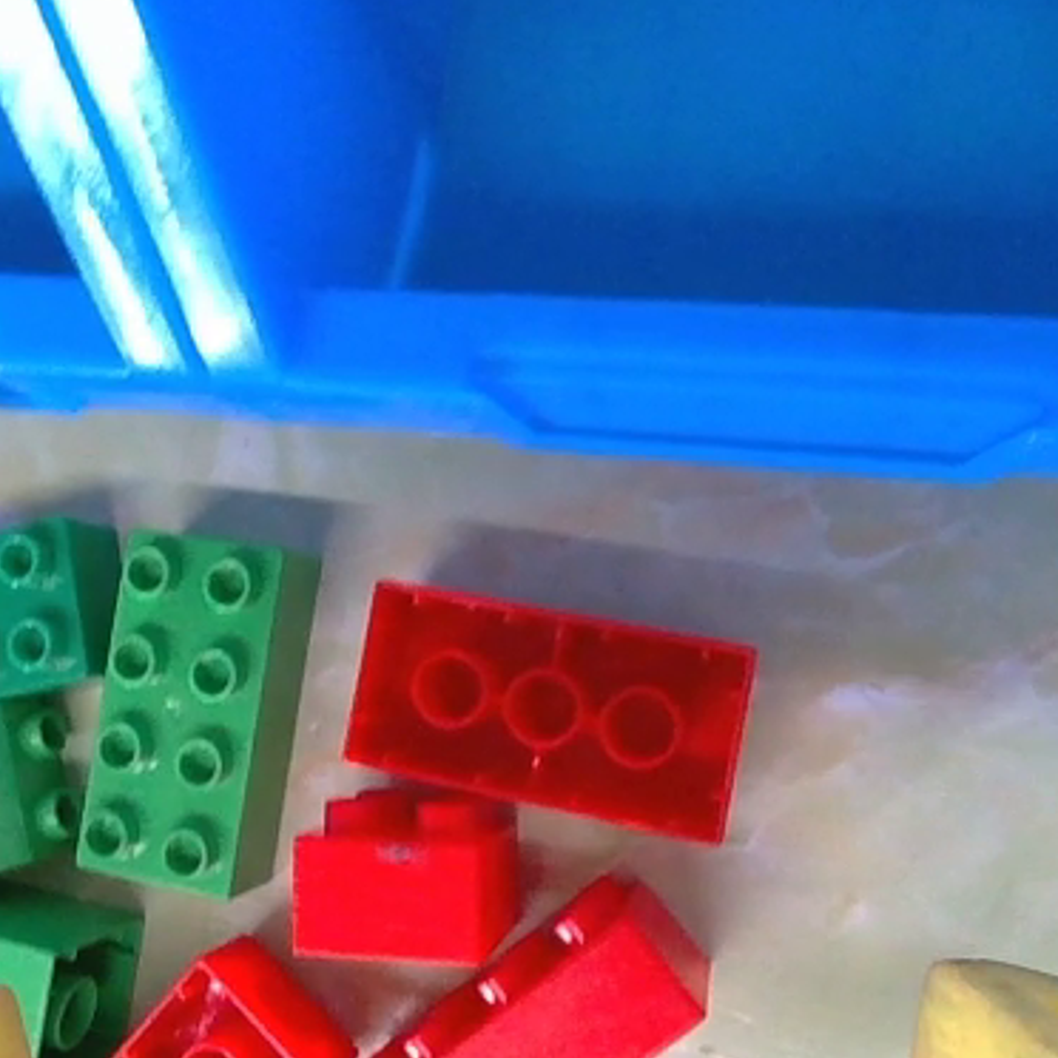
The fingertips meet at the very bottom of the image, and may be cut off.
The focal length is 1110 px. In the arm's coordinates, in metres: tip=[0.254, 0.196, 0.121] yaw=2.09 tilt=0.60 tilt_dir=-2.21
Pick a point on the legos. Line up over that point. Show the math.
Legos: pixel (553, 709)
Spot straight below the gripper: (626, 860)
Gap right in the image ≈ -0.009 m
Gap up in the image ≈ 0.026 m
Image right, in the arm's axes = (cos(yaw), sin(yaw)) = (cos(2.09), sin(2.09)) = (-0.496, 0.868)
Image up, in the arm's axes = (-sin(yaw), cos(yaw)) = (-0.868, -0.496)
Move = gap right × image right + gap up × image up = -0.009 × (-0.496, 0.868) + 0.026 × (-0.868, -0.496) = (-0.018, -0.021) m
Target = tip + move = (0.254, 0.196) + (-0.018, -0.021) = (0.236, 0.175) m
Distance to move = √((-0.018)² + (-0.021)²) = 0.028 m
Lined up to begin with (within 0.02 m)? 0.028 ≥ 0.02, so no
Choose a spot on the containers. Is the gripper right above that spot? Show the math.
Containers: pixel (726, 379)
Spot straight below the gripper: (626, 860)
Gap right in the image ≈ 0.023 m
Gap up in the image ≈ 0.070 m
Image right, in the arm's axes = (cos(yaw), sin(yaw)) = (cos(2.09), sin(2.09)) = (-0.496, 0.868)
Image up, in the arm's axes = (-sin(yaw), cos(yaw)) = (-0.868, -0.496)
Move = gap right × image right + gap up × image up = 0.023 × (-0.496, 0.868) + 0.070 × (-0.868, -0.496) = (-0.072, -0.015) m
Target = tip + move = (0.254, 0.196) + (-0.072, -0.015) = (0.182, 0.181) m
Distance to move = √((-0.072)² + (-0.015)²) = 0.074 m
Lined up (within 0.02 m)? 0.074 ≥ 0.02, so no
